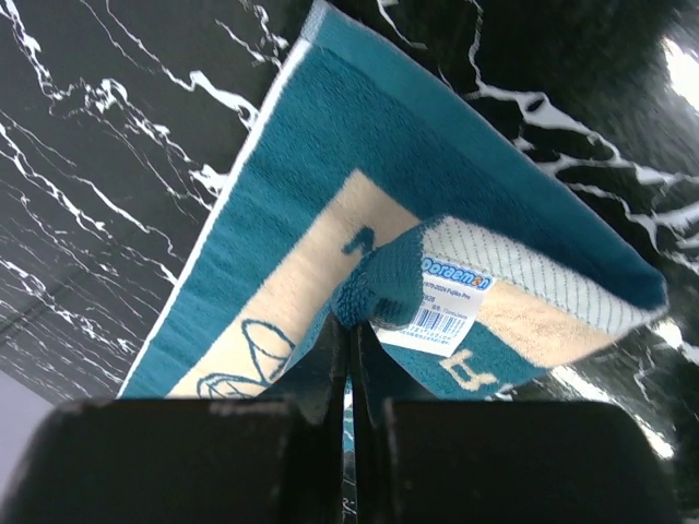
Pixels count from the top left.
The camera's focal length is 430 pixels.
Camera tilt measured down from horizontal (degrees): 43
